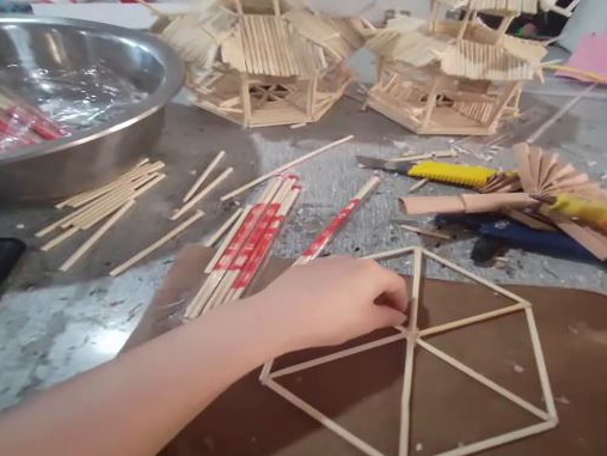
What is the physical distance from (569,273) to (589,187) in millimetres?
136

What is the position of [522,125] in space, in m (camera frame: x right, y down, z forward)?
(0.299, -0.187, 0.477)

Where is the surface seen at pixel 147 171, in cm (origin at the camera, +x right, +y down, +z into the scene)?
(-14.7, -7.4, 39.8)

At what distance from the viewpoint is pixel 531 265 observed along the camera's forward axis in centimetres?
30.6

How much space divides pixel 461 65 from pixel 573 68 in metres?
0.397

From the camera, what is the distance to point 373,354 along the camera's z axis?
0.253m

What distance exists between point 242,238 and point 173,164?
5.88 inches

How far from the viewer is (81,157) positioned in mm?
352

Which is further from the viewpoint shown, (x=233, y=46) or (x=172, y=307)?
(x=233, y=46)

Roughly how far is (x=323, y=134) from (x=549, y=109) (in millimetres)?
353

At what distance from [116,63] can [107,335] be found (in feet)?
1.065

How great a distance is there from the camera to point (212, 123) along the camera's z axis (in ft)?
1.540

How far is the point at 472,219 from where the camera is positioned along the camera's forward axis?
1.089 feet

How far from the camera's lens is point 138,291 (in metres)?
0.303

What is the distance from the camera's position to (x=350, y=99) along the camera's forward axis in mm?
518

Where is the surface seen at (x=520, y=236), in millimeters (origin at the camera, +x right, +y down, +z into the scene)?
(196, 10, 315)

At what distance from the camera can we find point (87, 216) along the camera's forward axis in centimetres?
35.4

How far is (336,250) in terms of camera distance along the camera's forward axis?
0.326 meters

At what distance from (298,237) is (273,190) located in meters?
0.076

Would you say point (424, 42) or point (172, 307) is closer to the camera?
point (172, 307)
